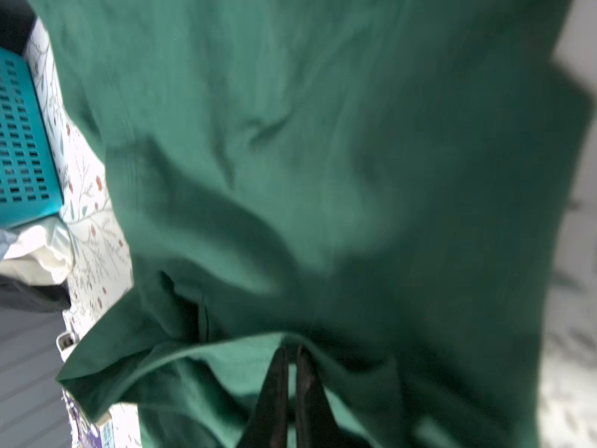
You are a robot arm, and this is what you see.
- What distance separates the green cloth near x=334, y=155 from the camera? Round it.
- 8 cm
- Please compare the spot at x=574, y=228 and the spot at x=69, y=148 and say which is nearer to the camera.
- the spot at x=574, y=228
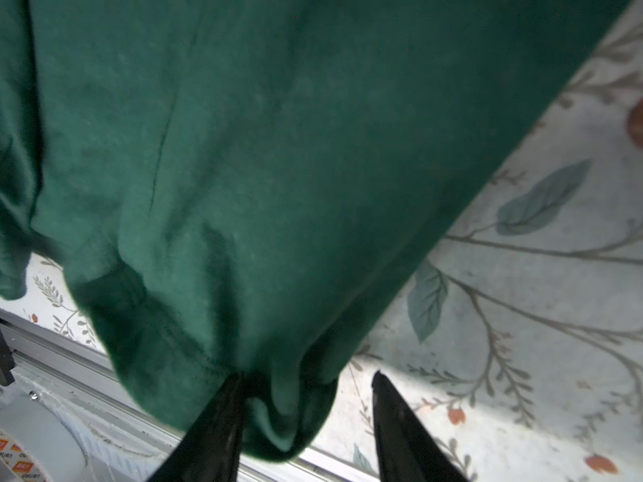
- What distance separates the green t-shirt near x=228, y=166 from the camera? Round it.
- 8 cm
